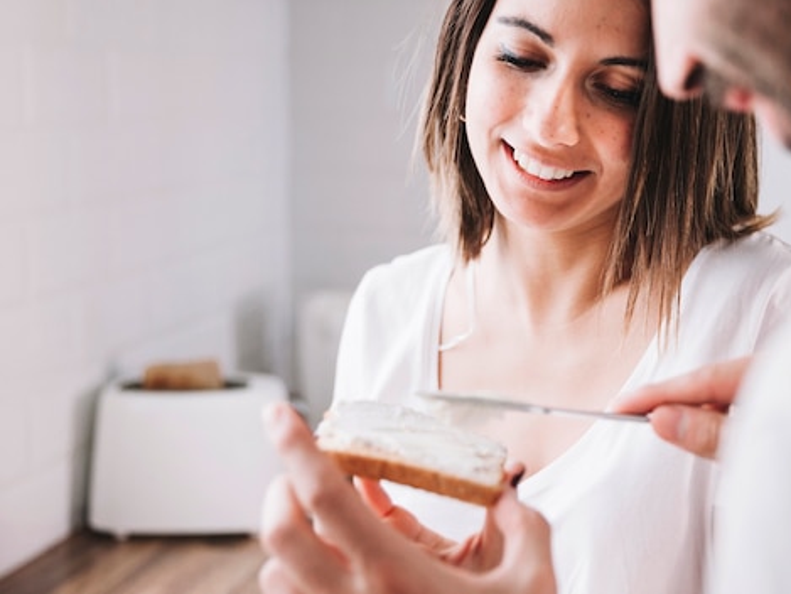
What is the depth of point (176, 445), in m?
2.01
